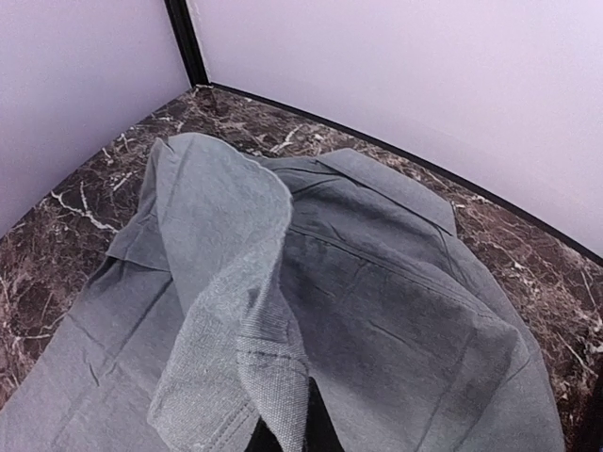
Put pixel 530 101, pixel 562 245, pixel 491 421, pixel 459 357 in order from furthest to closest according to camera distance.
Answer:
pixel 562 245, pixel 530 101, pixel 459 357, pixel 491 421

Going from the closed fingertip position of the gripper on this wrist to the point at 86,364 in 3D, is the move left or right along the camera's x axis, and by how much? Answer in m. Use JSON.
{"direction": "left", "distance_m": 0.206}

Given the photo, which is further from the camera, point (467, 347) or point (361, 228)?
point (361, 228)

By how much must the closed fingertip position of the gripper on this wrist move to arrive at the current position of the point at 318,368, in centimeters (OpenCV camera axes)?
(2.0, 6.1, 14.6)

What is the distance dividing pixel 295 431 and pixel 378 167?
0.307 meters

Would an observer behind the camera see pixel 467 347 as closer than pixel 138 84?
Yes

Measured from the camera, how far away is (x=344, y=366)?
0.790 feet

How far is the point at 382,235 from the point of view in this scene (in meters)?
0.298

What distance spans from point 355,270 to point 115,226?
296mm

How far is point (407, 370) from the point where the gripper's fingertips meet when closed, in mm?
176

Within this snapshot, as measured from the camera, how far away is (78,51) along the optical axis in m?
0.404

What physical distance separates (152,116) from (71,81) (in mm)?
167

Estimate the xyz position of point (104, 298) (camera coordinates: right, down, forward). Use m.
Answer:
(-0.204, 0.078, 0.302)

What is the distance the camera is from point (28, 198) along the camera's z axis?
16.96 inches

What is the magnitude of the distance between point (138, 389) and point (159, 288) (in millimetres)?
105

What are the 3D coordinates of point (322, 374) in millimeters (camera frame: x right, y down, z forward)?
(24, 117, 237)

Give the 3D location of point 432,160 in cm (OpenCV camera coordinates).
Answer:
(18.4, -8.7, 39.3)

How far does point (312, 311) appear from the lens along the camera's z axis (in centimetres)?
27.1

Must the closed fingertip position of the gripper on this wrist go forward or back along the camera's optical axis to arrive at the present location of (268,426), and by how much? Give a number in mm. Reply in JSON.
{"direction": "back", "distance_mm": 28}

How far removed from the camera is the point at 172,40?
0.537m

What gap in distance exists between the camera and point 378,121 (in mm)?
416

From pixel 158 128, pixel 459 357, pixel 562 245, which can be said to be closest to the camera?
pixel 459 357

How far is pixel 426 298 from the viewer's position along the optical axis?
0.858 ft

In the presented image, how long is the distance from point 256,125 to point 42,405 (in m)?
0.454

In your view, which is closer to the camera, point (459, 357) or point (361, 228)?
point (459, 357)

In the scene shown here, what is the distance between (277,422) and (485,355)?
8.56 inches

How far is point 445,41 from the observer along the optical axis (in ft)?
0.899
